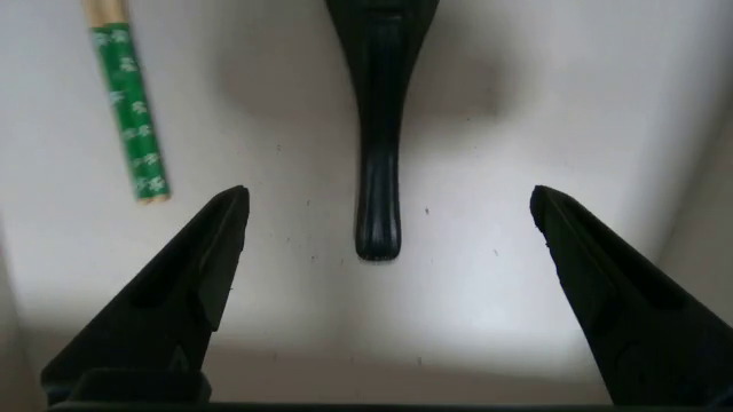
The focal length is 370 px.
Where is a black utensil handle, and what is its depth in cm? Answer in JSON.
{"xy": [378, 218], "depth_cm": 17.9}
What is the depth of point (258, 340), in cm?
21.5
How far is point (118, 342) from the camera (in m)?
0.070
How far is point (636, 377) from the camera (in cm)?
8.3
